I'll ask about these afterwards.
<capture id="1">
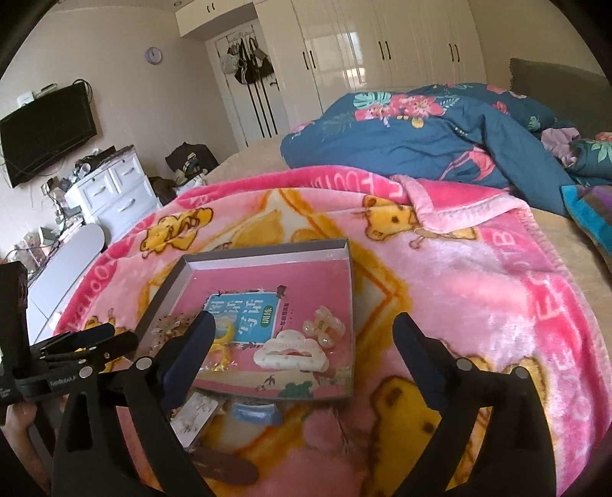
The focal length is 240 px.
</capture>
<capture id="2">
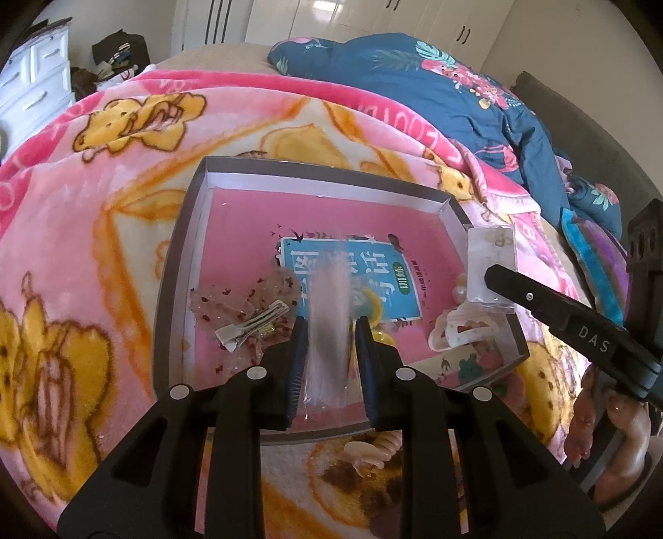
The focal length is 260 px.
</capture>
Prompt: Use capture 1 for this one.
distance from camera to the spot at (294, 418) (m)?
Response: The distance from the camera to the spot at (294, 418) is 0.189m.

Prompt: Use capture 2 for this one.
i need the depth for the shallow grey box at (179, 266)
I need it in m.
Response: The shallow grey box at (179, 266) lies at roughly 0.155m from the camera.

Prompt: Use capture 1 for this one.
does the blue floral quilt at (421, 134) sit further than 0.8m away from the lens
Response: No

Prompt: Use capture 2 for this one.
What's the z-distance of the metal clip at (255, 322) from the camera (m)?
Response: The distance between the lens and the metal clip at (255, 322) is 0.143m.

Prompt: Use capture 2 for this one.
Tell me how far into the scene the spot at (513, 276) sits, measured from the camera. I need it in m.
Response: The spot at (513, 276) sits 0.140m from the camera.

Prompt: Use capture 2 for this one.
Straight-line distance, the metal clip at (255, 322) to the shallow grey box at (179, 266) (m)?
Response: The straight-line distance between the metal clip at (255, 322) and the shallow grey box at (179, 266) is 0.070m.

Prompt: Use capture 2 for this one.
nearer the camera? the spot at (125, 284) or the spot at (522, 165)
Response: Weighing the spot at (125, 284) against the spot at (522, 165) for camera distance, the nearer is the spot at (125, 284).

